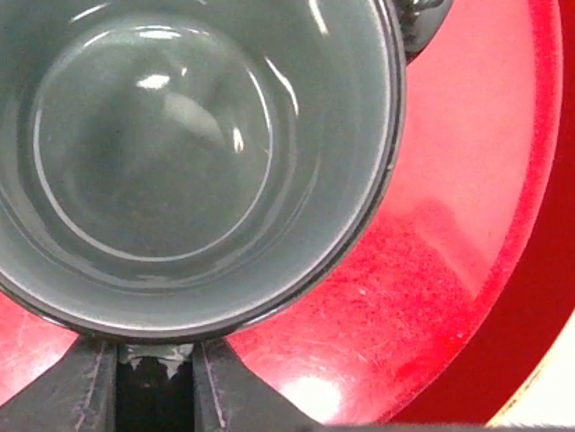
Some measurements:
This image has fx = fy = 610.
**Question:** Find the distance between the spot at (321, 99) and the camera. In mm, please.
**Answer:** 128mm

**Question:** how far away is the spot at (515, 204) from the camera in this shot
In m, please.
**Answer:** 0.217m

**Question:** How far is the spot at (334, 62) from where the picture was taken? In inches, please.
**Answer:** 4.9in

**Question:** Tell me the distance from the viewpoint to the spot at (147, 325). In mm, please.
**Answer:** 106mm

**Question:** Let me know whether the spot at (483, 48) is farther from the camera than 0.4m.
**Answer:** no

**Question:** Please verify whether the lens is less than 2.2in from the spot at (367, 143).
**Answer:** no

